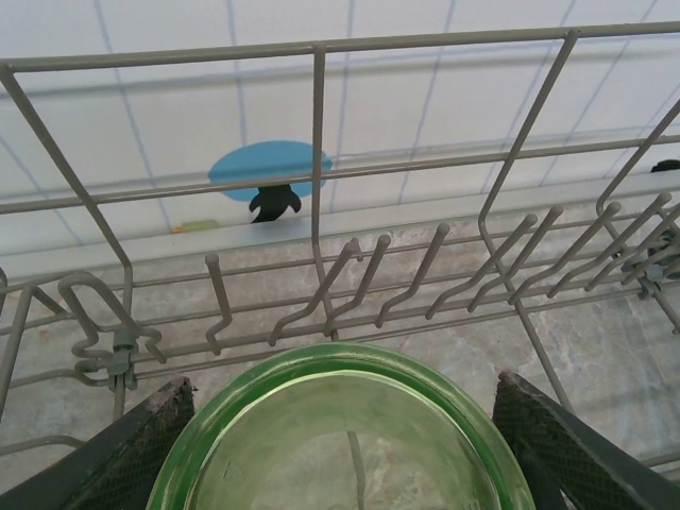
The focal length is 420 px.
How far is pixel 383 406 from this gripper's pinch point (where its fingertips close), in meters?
0.009

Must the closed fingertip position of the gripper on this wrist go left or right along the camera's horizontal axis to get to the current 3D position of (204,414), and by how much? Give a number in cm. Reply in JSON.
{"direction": "left", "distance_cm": 2.9}

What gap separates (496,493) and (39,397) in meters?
0.25

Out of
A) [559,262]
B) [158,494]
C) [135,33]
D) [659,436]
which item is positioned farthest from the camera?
[559,262]

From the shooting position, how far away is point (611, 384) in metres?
0.26

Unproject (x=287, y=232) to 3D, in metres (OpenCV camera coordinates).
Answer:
(-0.041, -0.020, 0.334)

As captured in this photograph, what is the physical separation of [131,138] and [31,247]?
12.2 centimetres

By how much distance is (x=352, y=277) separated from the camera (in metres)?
0.29

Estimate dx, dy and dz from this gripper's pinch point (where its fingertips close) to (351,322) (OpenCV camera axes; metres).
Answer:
(0.007, 0.010, 0.176)

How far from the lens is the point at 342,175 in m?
0.30

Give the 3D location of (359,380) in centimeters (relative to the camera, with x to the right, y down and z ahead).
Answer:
(0.5, 2.8, 9.4)

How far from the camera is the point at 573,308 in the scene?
28.6 cm

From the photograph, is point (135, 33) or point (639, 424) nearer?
point (135, 33)

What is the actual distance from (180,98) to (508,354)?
0.26 metres

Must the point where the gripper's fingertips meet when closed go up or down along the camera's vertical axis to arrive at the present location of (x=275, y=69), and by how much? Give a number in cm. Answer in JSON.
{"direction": "up", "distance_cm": 14.4}

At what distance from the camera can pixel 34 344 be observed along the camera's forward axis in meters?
0.25

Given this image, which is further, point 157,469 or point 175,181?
point 175,181

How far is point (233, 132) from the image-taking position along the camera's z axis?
274 mm

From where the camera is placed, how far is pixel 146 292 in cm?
27.7

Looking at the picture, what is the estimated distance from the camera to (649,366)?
0.26 m

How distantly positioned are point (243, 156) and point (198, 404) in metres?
0.16

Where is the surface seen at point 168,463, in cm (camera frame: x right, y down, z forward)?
(-3.4, 4.1, 8.2)

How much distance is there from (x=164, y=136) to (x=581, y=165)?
1.148 ft

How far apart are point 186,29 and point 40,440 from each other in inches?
9.01

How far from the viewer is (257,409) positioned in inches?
3.54

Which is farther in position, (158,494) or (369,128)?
(369,128)

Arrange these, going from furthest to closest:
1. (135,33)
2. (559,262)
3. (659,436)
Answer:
(559,262)
(659,436)
(135,33)
